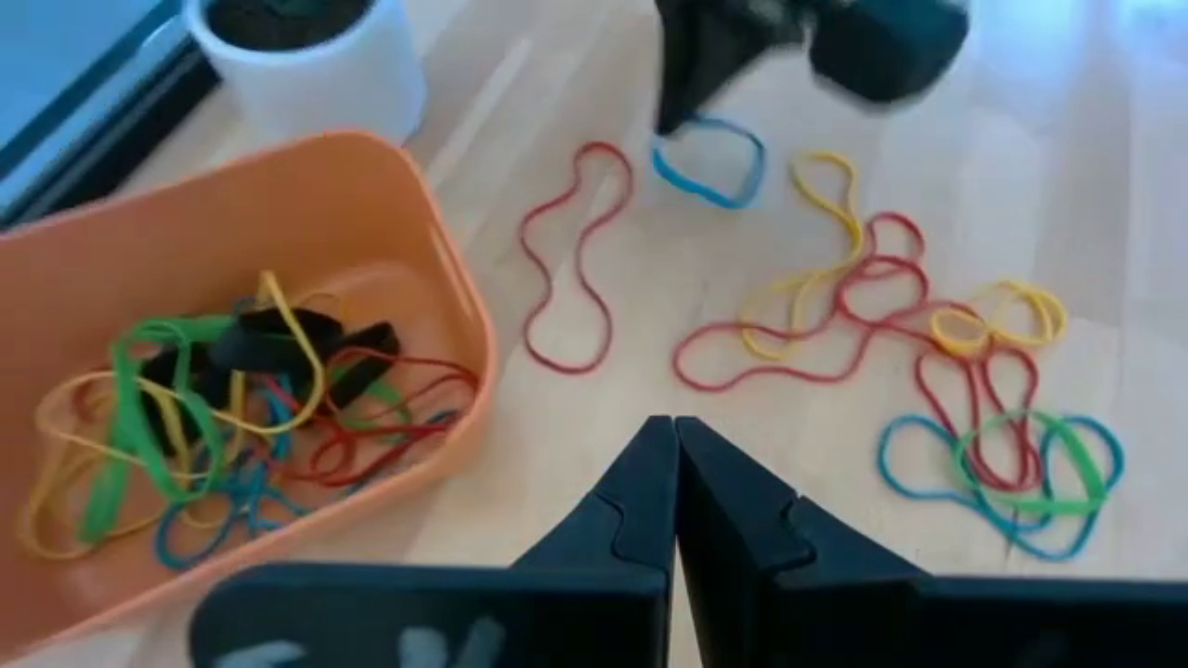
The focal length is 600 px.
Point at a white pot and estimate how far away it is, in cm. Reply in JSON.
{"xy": [340, 84], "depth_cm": 29.1}
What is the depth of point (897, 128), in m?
0.36
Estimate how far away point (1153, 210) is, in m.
0.34
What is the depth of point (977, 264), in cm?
32.1
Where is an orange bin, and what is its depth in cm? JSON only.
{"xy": [316, 212], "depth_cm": 26.7}
